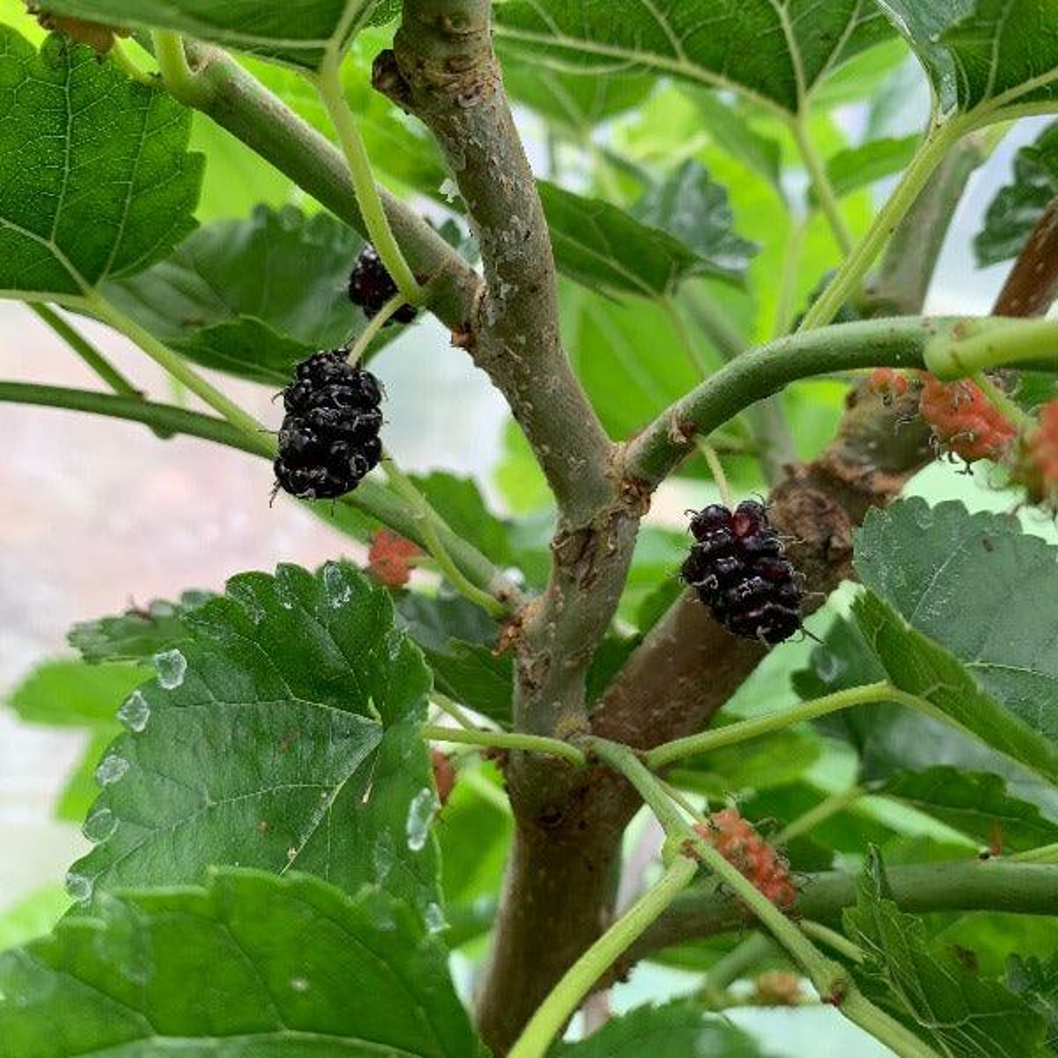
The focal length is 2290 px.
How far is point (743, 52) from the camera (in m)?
0.411
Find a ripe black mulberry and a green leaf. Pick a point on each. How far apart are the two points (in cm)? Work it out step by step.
Ripe black mulberry: pixel (328, 427), depth ≈ 32.7 cm
Green leaf: pixel (274, 745), depth ≈ 33.4 cm
Offset in the image plane ≈ 4.7 cm
Depth offset = 33.4 - 32.7 = 0.7 cm
Distance = √(offset in the image plane² + depth offset²) = √(4.7² + 0.7²) = 4.8 cm
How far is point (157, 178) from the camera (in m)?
0.351
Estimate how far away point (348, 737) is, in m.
0.333
